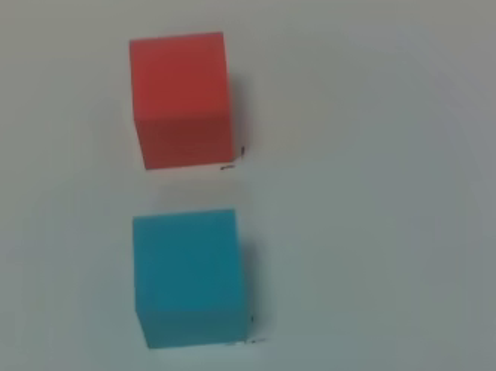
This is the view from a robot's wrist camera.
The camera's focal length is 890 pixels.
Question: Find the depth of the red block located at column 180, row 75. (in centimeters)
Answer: About 37 cm.

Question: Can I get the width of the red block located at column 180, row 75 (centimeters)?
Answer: About 4 cm.

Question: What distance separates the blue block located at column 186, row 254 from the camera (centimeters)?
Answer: About 34 cm.

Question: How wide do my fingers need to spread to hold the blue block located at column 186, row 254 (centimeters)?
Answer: About 4 cm.

